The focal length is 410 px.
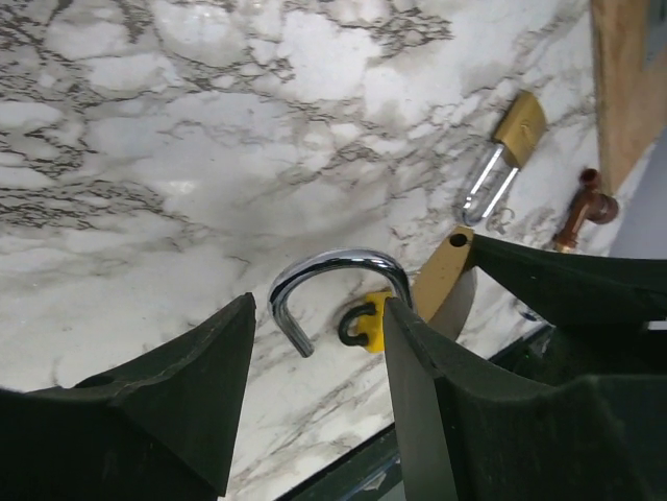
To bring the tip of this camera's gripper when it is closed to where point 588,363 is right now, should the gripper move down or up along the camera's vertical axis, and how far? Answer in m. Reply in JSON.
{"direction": "down", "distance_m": 0.035}

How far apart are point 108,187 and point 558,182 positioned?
0.454 metres

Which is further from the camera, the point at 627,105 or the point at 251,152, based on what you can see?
the point at 627,105

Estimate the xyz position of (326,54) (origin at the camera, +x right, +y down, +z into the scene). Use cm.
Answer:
(-0.5, -10.4, 21.1)

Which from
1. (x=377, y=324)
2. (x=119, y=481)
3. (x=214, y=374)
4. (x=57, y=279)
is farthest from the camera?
(x=377, y=324)

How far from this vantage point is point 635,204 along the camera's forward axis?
68.7 cm

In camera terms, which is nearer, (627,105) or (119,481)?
(119,481)

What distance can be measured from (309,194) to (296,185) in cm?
1.2

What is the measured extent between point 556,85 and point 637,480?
41.5 centimetres

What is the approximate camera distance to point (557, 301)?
0.680 ft

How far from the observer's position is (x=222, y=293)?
233mm

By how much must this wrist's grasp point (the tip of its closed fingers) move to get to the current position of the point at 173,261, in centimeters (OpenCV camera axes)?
(-7.6, -1.6, 5.6)

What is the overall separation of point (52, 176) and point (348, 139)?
0.495ft

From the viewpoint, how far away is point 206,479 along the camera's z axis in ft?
0.299

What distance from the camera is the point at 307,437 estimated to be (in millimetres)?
355

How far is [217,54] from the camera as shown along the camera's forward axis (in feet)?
0.582

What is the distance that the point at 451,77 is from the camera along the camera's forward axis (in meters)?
0.276

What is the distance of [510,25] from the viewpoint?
292mm

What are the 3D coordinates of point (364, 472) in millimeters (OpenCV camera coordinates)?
(32, 244, 457)

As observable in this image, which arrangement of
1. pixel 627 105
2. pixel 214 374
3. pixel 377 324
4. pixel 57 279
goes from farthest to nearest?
1. pixel 627 105
2. pixel 377 324
3. pixel 57 279
4. pixel 214 374

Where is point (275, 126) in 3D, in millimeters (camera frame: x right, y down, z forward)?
(-31, -66, 209)

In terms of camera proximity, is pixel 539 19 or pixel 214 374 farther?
pixel 539 19

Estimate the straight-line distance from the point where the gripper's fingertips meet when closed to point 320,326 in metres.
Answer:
0.155

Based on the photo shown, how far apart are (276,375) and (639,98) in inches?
20.09

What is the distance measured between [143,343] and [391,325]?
15.0 centimetres

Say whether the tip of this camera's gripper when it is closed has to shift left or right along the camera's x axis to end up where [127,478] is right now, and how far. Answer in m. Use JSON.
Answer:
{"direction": "left", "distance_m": 0.025}

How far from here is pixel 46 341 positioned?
183 millimetres
